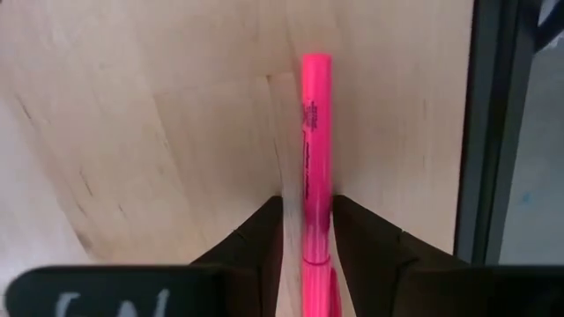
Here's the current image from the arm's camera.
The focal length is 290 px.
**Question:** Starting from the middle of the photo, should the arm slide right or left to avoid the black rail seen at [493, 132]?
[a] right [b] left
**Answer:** [b]

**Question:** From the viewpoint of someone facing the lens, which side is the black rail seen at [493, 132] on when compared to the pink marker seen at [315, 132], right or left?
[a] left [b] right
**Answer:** [a]

